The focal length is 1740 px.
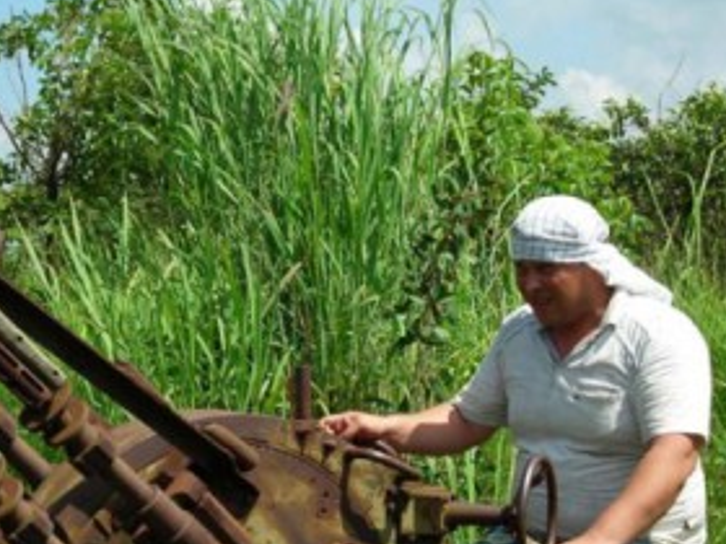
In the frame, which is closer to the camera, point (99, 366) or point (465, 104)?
point (99, 366)

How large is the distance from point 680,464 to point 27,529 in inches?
70.6

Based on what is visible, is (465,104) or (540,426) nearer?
(540,426)

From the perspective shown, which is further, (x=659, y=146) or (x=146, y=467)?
(x=659, y=146)

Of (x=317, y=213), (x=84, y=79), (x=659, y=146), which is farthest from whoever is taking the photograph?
(x=659, y=146)

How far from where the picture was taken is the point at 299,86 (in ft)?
24.9

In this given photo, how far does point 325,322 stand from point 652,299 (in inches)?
97.4

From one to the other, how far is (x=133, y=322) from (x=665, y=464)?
3312 mm

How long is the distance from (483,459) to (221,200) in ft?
5.37

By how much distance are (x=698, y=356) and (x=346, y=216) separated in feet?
8.94

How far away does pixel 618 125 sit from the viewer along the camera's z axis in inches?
852

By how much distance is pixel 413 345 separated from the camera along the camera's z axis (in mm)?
7431

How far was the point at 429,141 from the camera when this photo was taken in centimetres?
753

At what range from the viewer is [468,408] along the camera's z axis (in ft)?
17.5

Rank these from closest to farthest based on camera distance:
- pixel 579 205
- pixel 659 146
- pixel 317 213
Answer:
pixel 579 205
pixel 317 213
pixel 659 146

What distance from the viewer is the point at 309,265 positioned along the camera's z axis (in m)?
7.31

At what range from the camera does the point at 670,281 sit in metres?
9.42

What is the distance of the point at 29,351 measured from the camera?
13.2ft

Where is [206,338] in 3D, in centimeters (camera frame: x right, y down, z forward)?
(-65, 27, 724)

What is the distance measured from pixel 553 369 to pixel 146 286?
3130 mm

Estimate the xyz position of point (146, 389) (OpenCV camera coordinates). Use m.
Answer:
(-0.51, 0.28, 4.11)

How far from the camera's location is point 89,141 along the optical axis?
48.5 feet

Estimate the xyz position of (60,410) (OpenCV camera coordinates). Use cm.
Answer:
(-69, 31, 393)
